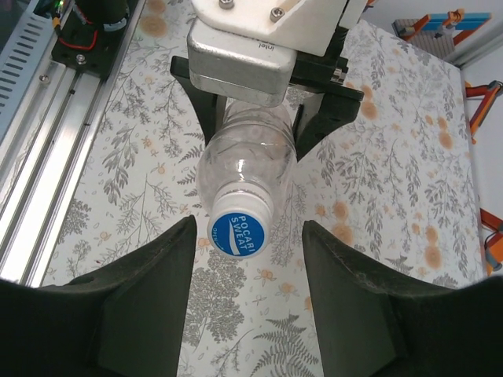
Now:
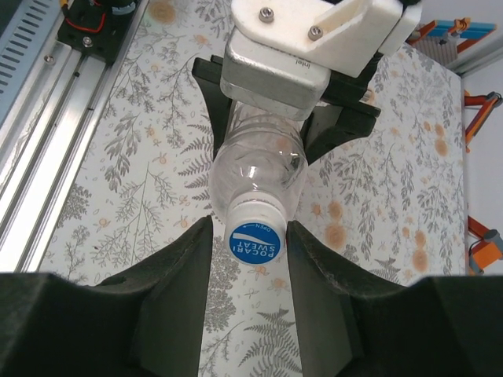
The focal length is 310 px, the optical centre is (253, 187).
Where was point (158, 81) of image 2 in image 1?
[152, 92]
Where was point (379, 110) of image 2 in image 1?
[362, 94]
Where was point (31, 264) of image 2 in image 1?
[33, 281]
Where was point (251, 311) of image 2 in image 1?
[260, 318]
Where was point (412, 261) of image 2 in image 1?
[424, 258]
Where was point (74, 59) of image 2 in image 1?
[68, 77]
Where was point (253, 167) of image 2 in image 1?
[237, 159]
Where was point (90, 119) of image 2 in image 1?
[87, 134]
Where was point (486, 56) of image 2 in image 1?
[484, 46]
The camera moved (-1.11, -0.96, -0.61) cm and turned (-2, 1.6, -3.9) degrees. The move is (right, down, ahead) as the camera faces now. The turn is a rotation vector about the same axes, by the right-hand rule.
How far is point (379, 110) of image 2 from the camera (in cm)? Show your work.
In image 1: (362, 94)
Lens distortion: small
Without the rotation = (362, 94) rotated by (2, -1.6, 3.9) degrees = (360, 90)
Shift in y = 90 - 110 = -20 px
Pixels from centre = 90 - 187 = -97 px
Depth = (focal length * move down - pixels from centre * move ahead) / shift = (310 * (-0.96) - (-97) * (-0.61)) / (-20) = (-297.6 - 59.17) / (-20) = -356.77 / (-20) = 17.8 cm
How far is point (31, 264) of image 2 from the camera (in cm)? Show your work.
In image 1: (33, 281)
Lens distortion: small
Without the rotation = (33, 281) rotated by (2, -1.6, 3.9) degrees = (16, 256)
Shift in x = 16 - 31 = -15 px
Pixels from centre = 16 - 253 = -237 px
Depth = (focal length * move right - pixels from centre * move ahead) / shift = (310 * (-1.11) - (-237) * (-0.61)) / (-15) = (-344.1 - 144.57) / (-15) = -488.67 / (-15) = 32.6 cm
